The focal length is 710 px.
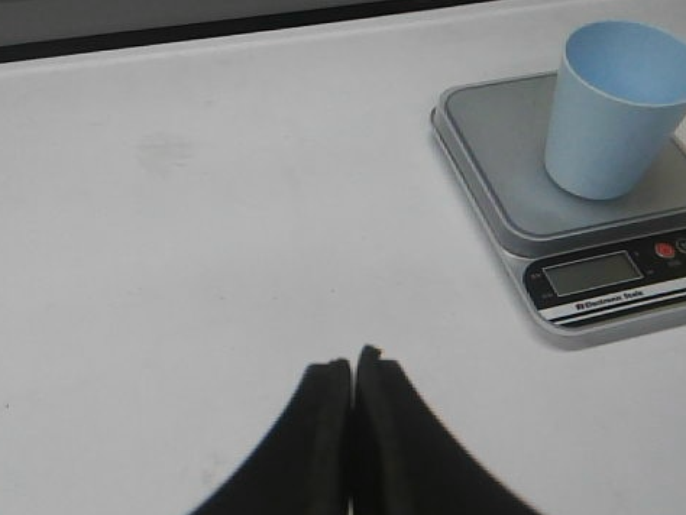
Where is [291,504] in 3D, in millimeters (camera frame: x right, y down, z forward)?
(-5, 26, 76)

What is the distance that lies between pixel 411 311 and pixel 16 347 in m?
0.223

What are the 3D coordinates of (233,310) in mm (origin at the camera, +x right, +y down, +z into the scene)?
(-64, 31, 418)

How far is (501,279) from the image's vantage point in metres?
0.436

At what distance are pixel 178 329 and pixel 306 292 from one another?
77 millimetres

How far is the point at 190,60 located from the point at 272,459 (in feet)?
1.736

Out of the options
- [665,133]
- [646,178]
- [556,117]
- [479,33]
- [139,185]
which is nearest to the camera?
[665,133]

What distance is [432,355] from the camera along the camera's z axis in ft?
1.316

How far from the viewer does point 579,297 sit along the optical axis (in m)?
0.404

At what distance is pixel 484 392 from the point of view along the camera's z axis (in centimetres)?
38.6

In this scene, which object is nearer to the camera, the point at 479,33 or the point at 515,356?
the point at 515,356

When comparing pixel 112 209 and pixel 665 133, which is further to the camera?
pixel 112 209

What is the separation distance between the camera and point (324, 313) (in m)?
0.417

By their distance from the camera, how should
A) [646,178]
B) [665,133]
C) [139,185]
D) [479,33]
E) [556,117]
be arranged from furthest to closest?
[479,33]
[139,185]
[646,178]
[556,117]
[665,133]

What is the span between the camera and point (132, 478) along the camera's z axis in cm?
35.3

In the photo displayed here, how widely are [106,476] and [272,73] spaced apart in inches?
13.21

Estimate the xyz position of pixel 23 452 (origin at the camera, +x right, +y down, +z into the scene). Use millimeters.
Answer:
(-159, 97, 361)

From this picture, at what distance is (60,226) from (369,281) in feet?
0.658

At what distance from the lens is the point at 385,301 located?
42.4 centimetres

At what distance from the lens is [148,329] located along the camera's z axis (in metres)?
0.408

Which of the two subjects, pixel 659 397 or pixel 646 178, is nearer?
pixel 659 397

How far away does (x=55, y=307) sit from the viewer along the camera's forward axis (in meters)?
0.416

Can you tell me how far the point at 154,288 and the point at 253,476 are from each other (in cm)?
35.8
